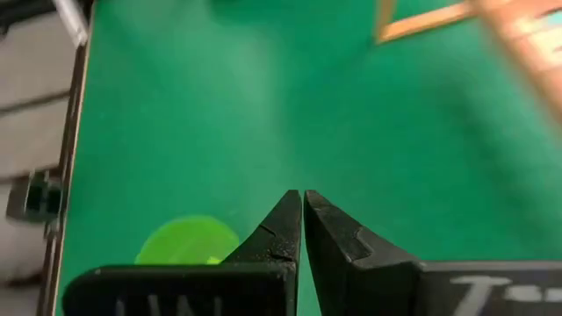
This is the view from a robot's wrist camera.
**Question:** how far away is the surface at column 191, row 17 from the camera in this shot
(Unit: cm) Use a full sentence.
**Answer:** Seen from the camera, the surface at column 191, row 17 lies at a depth of 50.5 cm.

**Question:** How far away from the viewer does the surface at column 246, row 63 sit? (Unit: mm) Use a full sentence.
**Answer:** The estimated depth of the surface at column 246, row 63 from the camera is 436 mm.

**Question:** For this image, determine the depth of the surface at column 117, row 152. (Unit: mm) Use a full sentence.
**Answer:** The surface at column 117, row 152 appears at a camera distance of 416 mm.

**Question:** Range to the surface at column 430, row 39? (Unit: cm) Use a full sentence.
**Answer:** From the lens, the surface at column 430, row 39 is about 38.6 cm away.

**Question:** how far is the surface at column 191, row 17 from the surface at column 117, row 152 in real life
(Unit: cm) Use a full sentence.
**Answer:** As the crow flies, the surface at column 117, row 152 to the surface at column 191, row 17 is 27.2 cm.

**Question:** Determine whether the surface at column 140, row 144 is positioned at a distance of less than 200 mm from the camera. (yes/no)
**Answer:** no

